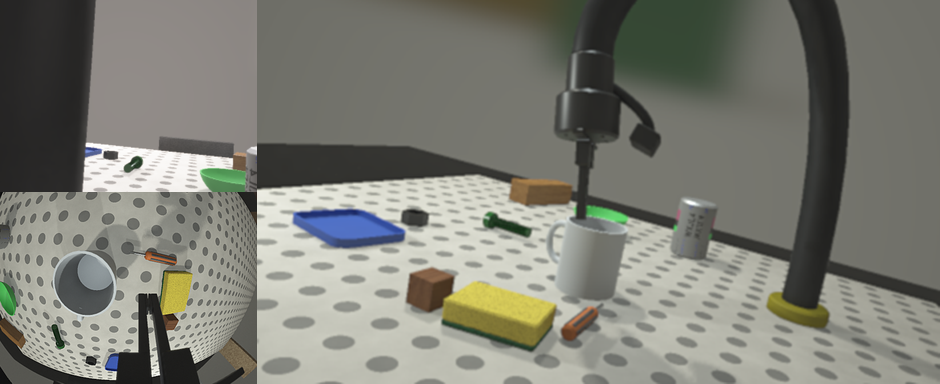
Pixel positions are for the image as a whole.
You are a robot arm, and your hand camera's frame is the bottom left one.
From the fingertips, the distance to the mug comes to fifteen centimetres.
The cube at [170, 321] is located seventeen centimetres from the end effector's fingertips.
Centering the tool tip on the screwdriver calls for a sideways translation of three centimetres right.
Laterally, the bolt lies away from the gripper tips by twenty-four centimetres left.
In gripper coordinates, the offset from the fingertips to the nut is eighteen centimetres left, twenty-nine centimetres down and one centimetre forward.
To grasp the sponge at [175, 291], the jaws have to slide right.
